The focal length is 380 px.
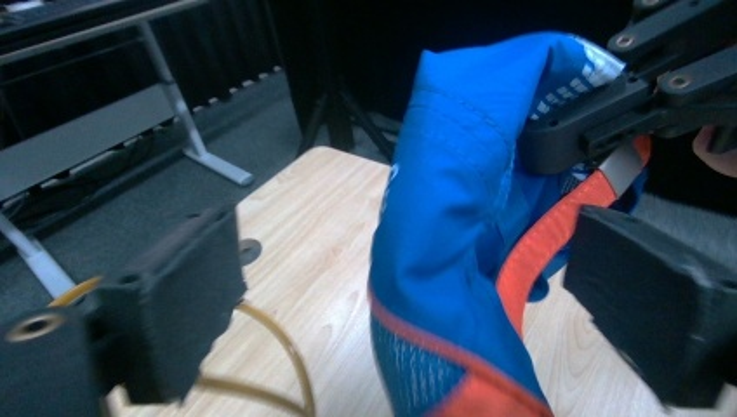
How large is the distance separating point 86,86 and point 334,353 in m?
1.760

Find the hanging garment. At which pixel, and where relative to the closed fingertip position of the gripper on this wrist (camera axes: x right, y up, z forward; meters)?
(452,218), offset (0.007, 0.005, -0.034)

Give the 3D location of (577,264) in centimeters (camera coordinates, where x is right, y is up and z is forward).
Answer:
(5.7, -1.5, 10.1)

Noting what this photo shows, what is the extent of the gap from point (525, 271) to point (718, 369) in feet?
0.165

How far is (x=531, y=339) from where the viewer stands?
0.362 m

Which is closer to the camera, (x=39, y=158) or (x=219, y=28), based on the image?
(x=39, y=158)

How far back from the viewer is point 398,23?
1.387m

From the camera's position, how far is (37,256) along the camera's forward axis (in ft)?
4.516

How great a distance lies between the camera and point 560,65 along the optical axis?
9.4 centimetres

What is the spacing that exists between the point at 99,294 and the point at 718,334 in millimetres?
115

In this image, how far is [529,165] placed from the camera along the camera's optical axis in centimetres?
11.9

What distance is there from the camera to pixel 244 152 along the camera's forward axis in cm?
181.0

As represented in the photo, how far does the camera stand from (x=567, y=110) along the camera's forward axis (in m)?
0.105

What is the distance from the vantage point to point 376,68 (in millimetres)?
1606

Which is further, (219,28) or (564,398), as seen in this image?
(219,28)

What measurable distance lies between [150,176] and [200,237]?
1952 mm

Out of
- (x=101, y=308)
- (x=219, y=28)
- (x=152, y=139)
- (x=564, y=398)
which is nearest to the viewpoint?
(x=101, y=308)

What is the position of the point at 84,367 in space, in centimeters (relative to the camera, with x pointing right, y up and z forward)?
(-4.6, -2.6, 6.1)
